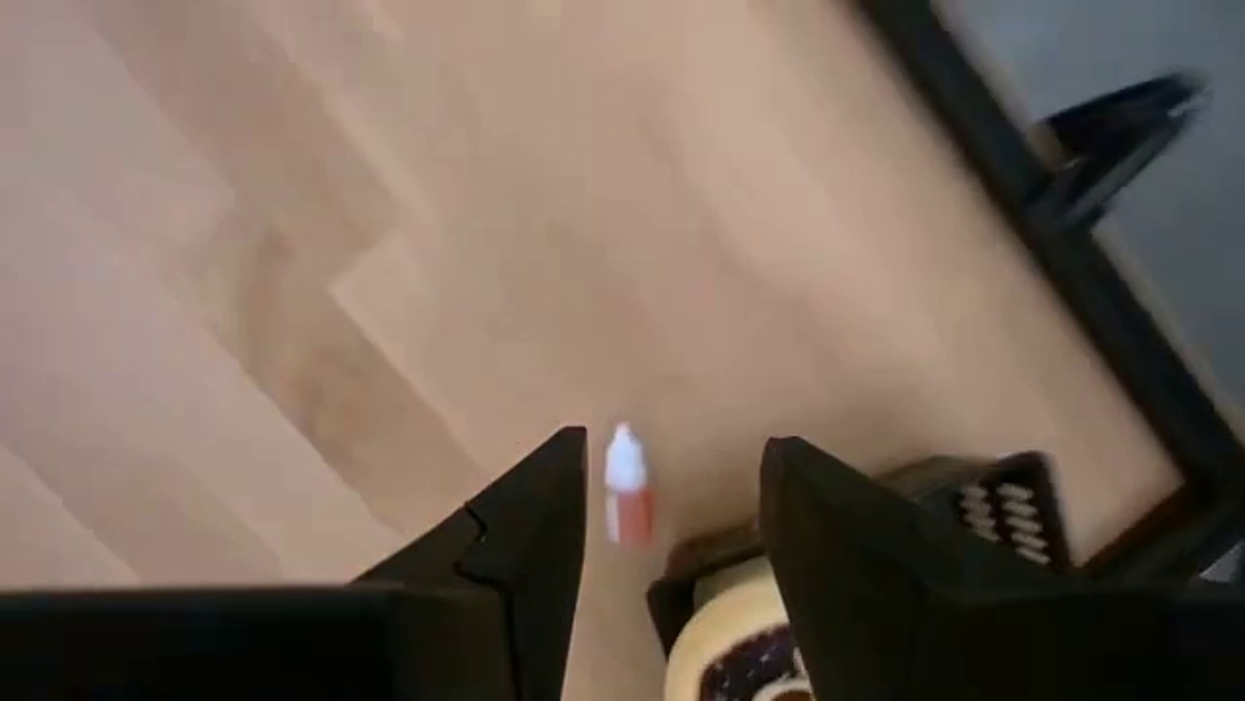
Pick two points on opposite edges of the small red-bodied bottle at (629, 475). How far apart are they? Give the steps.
Physical span ≈ 5.2 cm
Edges: (629, 427), (629, 546)
Span in the image = 546 − 427 = 119 px
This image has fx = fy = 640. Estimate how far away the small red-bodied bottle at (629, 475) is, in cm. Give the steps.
Depth = focal length × physical span / span in the image = 640 × 5.2 / 119 = 28.0 cm
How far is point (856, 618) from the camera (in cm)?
7.2
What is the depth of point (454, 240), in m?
0.258
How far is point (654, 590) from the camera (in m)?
0.258
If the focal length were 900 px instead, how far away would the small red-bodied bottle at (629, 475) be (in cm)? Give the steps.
Depth = focal length × physical span / span in the image = 900 × 5.2 / 119 = 39.3 cm
